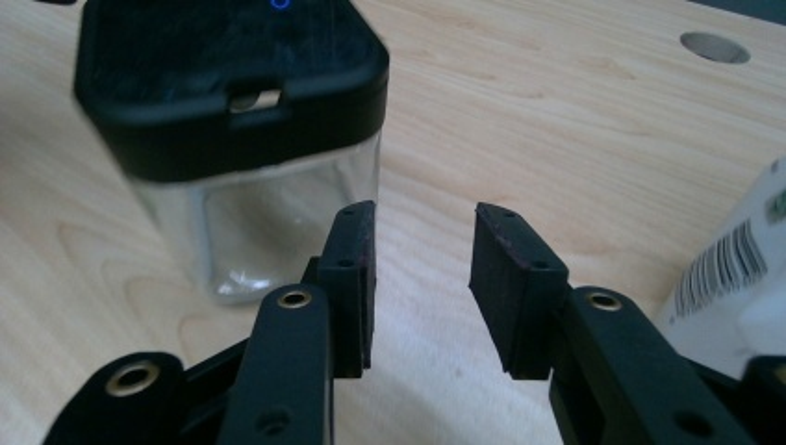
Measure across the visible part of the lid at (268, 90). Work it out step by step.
Physical size ~ 6.8 cm
Edge pixels: (75, 90), (384, 90)
Apparent size = 384 - 75 = 309 px
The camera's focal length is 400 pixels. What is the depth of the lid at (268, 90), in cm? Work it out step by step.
Distance from the camera = focal length * physical size / apparent size = 400 * 6.8 / 309 = 8.8 cm
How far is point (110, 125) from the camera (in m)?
0.083
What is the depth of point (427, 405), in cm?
13.2
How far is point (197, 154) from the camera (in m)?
0.090
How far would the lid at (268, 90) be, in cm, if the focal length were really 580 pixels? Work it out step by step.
Distance from the camera = focal length * physical size / apparent size = 580 * 6.8 / 309 = 12.8 cm
